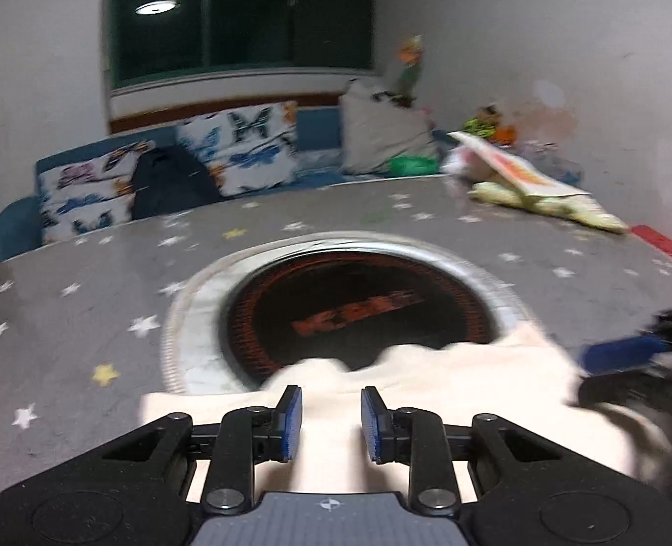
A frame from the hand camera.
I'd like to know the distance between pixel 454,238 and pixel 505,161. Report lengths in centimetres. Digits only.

31.8

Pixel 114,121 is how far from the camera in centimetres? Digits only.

151.9

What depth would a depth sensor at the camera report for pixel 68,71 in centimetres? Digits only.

121.0

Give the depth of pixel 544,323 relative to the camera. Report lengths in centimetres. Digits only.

27.1

